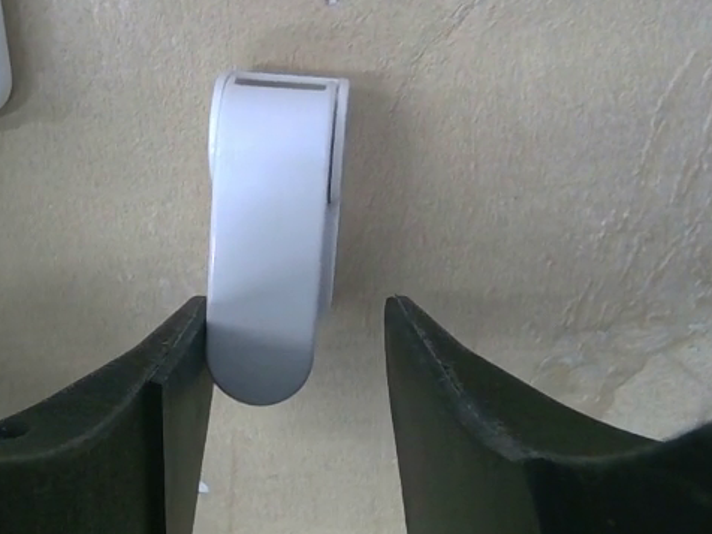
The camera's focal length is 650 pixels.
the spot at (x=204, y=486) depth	19.1 cm
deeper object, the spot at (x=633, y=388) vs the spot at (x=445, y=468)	The spot at (x=633, y=388)
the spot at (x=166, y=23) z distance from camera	14.2 cm
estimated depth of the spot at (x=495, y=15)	14.1 cm
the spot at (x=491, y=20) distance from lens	14.2 cm
